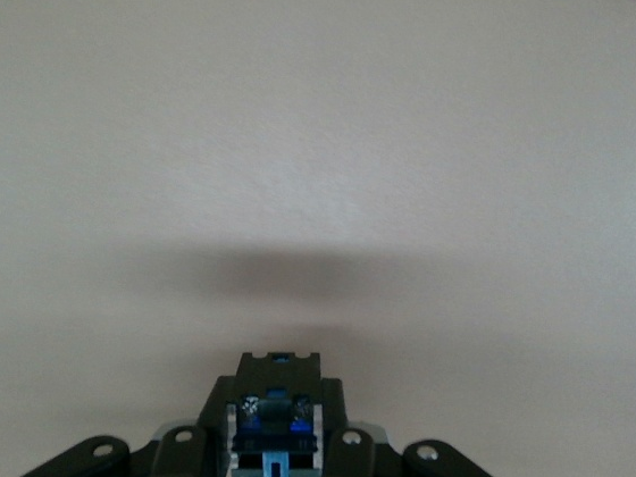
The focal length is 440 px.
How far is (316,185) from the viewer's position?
0.888 feet

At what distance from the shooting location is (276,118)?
268 millimetres

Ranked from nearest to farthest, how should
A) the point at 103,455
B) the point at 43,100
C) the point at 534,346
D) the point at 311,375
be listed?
1. the point at 103,455
2. the point at 311,375
3. the point at 43,100
4. the point at 534,346

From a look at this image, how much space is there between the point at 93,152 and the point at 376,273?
188mm

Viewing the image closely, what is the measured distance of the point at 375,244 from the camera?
274 mm

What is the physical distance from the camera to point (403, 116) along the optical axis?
272 millimetres

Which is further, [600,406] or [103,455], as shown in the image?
[600,406]

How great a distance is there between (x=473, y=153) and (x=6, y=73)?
28.7 centimetres

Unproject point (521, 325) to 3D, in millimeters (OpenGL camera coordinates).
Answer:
(130, -56, -281)

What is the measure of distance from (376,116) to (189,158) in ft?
0.38

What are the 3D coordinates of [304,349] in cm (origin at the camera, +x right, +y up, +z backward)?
(-0.8, -6.9, -27.4)

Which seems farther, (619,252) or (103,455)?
(619,252)

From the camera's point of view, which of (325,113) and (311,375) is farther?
(325,113)

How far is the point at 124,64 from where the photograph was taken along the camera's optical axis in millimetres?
262

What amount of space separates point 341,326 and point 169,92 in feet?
0.58

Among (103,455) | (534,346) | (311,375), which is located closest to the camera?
(103,455)

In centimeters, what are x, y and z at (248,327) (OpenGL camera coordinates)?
(-4.3, -5.5, -27.2)

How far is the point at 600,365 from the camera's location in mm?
285

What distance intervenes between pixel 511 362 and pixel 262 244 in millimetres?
176

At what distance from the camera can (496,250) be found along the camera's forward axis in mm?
278

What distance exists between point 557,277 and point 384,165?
0.13 m

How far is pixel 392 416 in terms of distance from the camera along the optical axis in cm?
27.8

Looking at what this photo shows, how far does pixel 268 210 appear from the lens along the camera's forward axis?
0.27 meters
